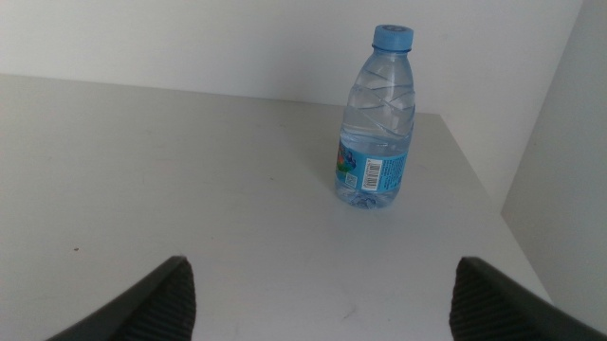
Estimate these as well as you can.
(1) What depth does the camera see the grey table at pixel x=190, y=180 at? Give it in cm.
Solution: The depth is 43.7 centimeters.
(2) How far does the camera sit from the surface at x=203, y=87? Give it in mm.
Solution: It's about 633 millimeters away.
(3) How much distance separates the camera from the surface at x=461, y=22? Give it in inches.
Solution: Close to 22.6 inches.
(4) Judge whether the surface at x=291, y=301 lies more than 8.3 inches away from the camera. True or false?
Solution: True
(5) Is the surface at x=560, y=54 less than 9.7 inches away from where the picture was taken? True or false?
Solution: False
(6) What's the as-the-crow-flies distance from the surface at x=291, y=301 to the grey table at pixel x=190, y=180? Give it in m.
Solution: Estimated: 0.184 meters.
